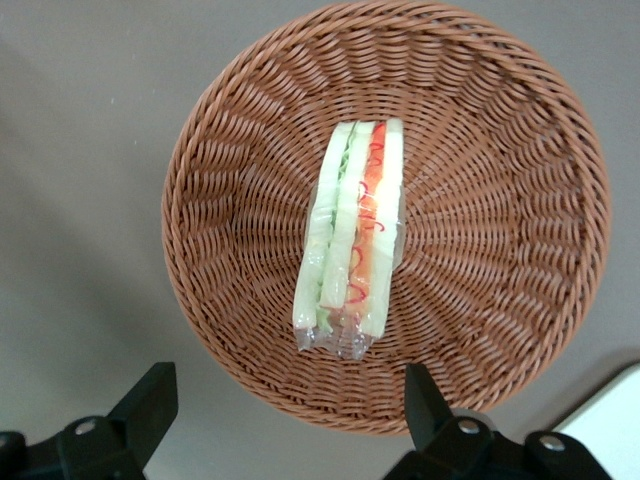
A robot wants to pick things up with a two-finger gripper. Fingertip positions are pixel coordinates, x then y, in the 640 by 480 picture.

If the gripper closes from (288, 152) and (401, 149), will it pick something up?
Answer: No

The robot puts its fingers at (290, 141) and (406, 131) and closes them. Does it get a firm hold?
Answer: No

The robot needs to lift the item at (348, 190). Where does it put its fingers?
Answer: [[274, 248], [423, 273]]

